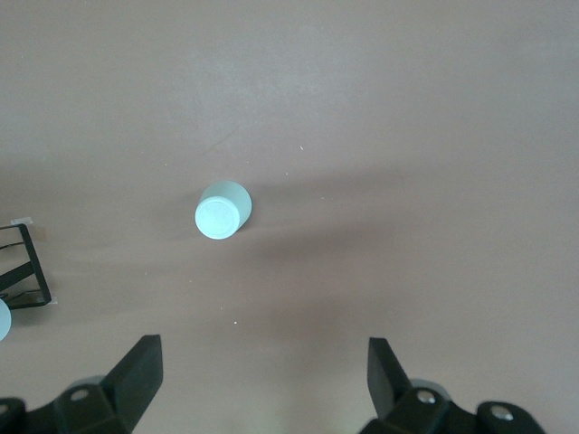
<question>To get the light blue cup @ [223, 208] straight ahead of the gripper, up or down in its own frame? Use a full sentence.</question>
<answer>In the gripper's frame, pointing straight at the light blue cup @ [223, 208] requires the gripper to move up.</answer>
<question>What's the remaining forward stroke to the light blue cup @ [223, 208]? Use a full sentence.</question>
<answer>The light blue cup @ [223, 208] lies ahead of the gripper tips, along the gripper axis, by 280 mm.</answer>
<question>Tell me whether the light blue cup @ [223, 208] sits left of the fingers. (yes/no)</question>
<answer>yes</answer>
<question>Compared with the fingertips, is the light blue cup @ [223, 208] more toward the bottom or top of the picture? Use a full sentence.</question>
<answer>The light blue cup @ [223, 208] is closer to the top edge than the fingertips.</answer>
